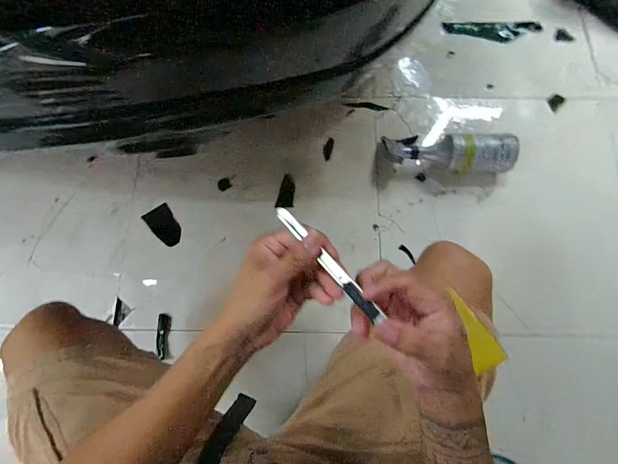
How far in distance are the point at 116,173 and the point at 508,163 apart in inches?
36.83

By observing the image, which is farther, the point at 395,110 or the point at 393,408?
the point at 395,110

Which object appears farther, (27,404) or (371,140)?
(371,140)

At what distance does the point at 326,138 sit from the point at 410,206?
271 mm

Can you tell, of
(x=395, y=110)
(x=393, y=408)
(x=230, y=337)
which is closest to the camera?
(x=230, y=337)

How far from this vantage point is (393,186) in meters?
0.79

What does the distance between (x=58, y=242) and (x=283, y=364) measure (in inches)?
24.02

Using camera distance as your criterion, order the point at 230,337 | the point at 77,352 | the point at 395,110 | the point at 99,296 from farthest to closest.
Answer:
the point at 395,110 > the point at 99,296 > the point at 77,352 > the point at 230,337

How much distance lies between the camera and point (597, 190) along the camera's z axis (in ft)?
2.85

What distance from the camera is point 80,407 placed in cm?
39.7

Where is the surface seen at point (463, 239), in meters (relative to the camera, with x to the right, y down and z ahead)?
(0.367, 0.018, 0.774)

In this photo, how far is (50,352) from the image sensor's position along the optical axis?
0.43m

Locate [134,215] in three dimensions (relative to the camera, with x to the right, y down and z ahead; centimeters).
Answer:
(-42.1, -4.1, 78.7)

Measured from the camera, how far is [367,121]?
856 mm

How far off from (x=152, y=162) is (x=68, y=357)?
51.2 cm

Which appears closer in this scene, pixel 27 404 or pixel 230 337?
pixel 230 337

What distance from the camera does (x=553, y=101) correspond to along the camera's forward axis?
881 mm

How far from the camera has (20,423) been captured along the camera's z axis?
389 millimetres

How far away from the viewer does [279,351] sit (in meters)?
0.72

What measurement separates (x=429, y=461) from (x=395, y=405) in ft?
0.25

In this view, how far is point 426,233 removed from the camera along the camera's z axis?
765 millimetres

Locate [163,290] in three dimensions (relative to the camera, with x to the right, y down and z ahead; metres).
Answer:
(-0.329, 0.131, 0.738)

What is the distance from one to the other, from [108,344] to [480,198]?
0.83m
